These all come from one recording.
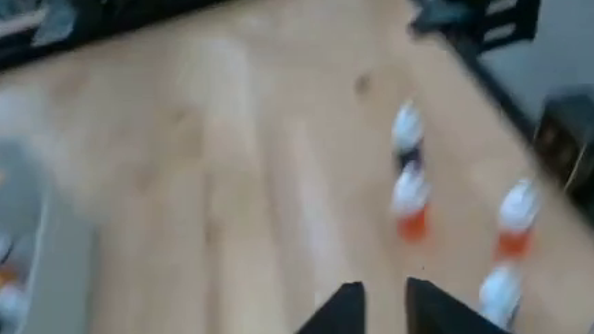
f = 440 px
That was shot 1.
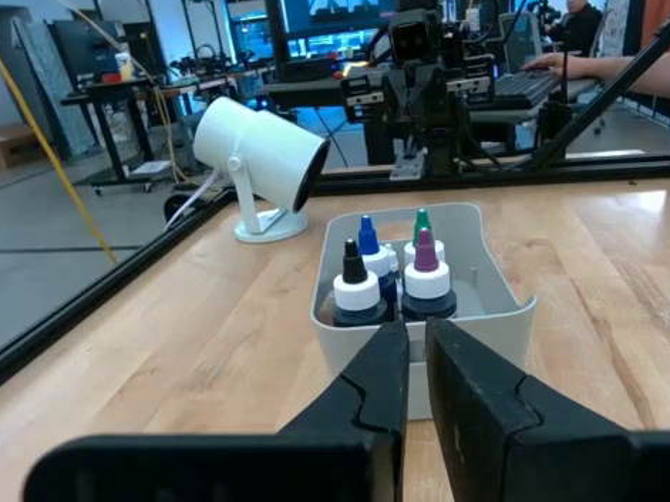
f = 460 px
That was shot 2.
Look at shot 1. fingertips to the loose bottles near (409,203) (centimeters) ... 15
